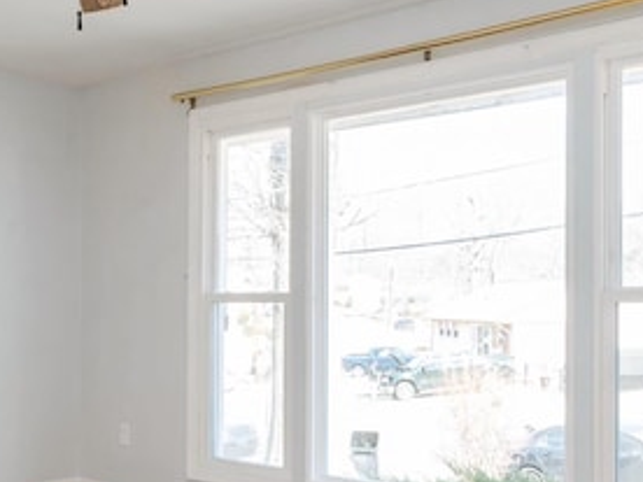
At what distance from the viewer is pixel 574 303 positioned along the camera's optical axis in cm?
370

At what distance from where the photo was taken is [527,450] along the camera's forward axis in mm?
3860

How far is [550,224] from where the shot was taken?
12.7ft

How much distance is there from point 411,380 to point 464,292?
49 centimetres

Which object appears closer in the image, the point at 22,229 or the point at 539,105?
the point at 539,105

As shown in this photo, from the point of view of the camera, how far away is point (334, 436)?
446 centimetres

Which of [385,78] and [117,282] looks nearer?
[385,78]

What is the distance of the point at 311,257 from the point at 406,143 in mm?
716

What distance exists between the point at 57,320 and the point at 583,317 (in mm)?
3195

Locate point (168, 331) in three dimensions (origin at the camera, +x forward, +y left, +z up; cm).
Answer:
(509, 88, -52)

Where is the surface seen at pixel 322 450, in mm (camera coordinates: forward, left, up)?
(4456, -2, -1045)

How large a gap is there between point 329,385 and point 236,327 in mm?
680

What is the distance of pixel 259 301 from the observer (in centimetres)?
477

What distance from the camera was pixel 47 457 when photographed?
17.4ft

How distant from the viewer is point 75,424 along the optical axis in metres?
5.49

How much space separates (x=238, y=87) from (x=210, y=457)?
6.53ft

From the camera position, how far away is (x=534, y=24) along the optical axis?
384 cm

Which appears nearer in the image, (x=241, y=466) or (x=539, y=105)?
(x=539, y=105)

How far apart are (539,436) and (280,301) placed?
149 cm

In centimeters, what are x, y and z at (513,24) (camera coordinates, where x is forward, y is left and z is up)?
(388, -76, 87)

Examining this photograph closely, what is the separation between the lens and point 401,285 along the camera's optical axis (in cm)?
432
